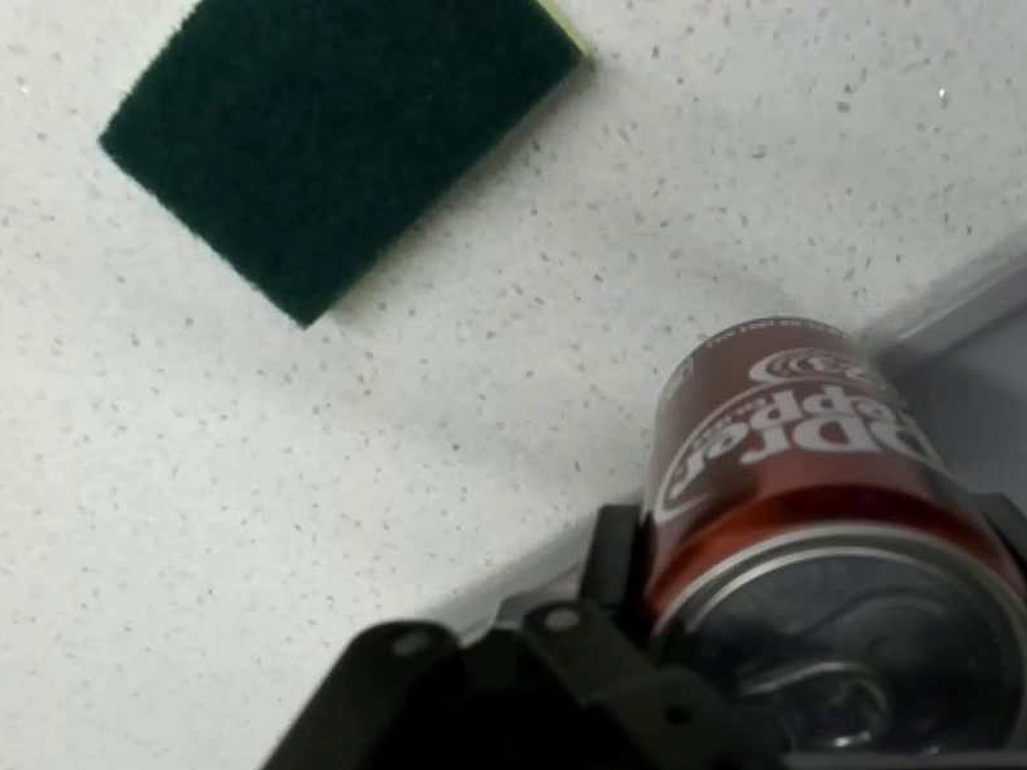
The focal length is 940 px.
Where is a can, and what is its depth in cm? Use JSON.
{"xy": [832, 587], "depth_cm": 12.9}
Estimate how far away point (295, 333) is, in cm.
28.4
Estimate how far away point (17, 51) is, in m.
0.25
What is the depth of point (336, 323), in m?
0.28
